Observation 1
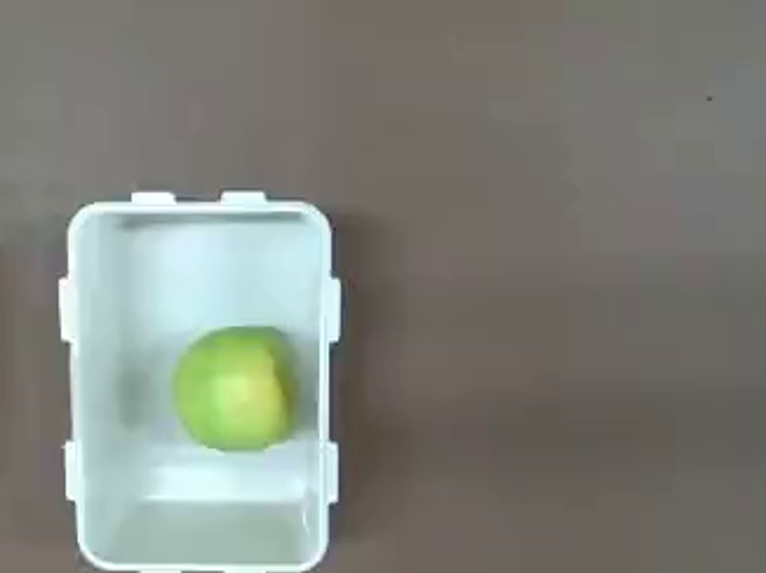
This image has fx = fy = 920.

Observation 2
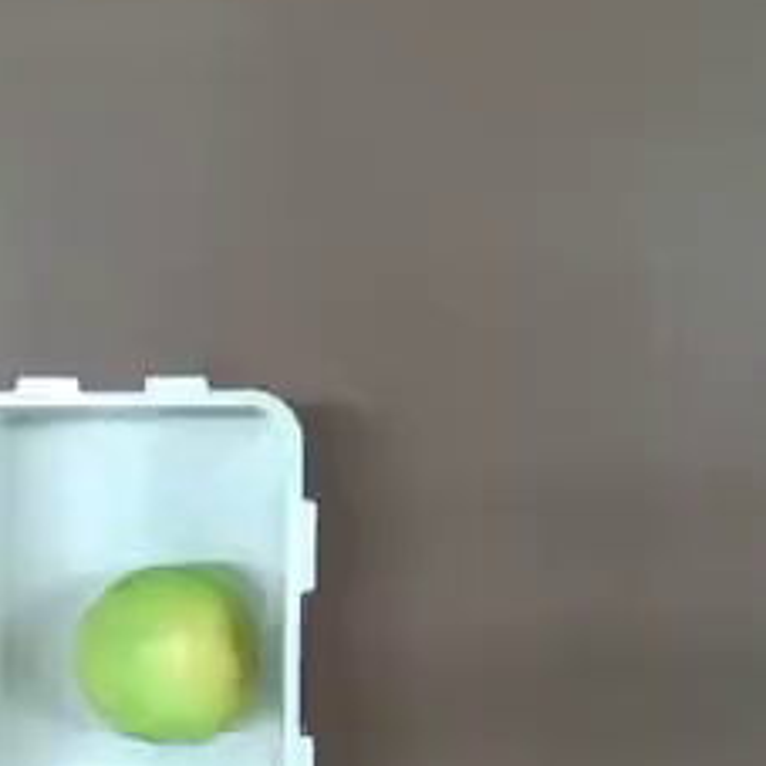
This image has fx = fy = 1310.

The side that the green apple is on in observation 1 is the left.
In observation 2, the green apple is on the left.
